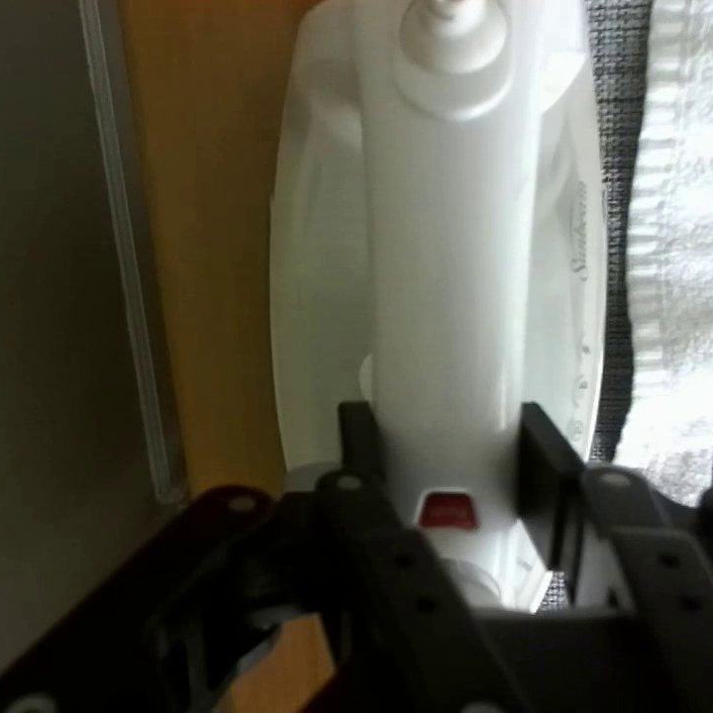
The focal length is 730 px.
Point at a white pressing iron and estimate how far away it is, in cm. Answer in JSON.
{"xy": [441, 231], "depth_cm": 14.1}
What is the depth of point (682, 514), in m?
0.124
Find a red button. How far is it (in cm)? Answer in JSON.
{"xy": [450, 506], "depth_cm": 15.3}
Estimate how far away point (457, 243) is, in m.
0.142
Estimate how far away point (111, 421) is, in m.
0.795
